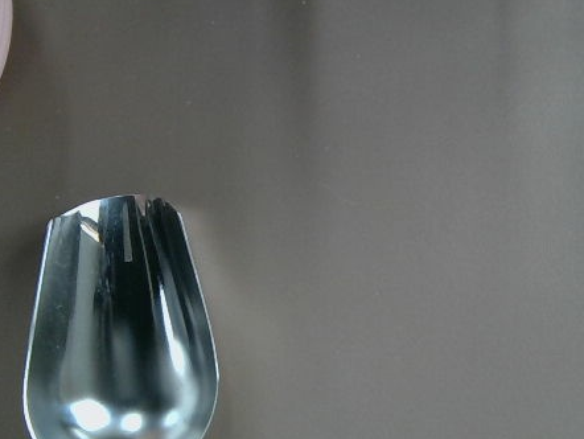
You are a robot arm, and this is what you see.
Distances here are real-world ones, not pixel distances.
line length pixel 535,304 to pixel 315,425: 0.141 metres.
pixel 432,255 to pixel 319,310 straight line: 0.070 metres.
pixel 210,314 range from camera: 0.343 metres.
estimated depth of pixel 438,195: 0.335 metres.
pixel 315,425 range from camera: 0.340 metres.
